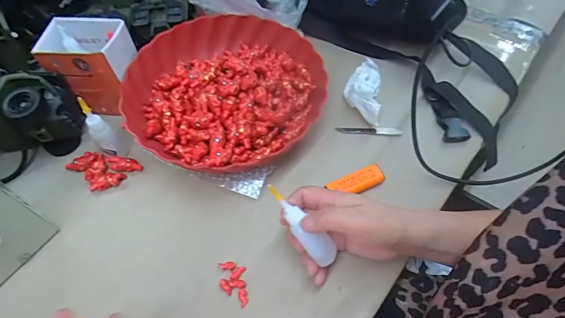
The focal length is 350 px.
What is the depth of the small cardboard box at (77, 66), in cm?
45.0
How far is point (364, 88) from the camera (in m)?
0.45
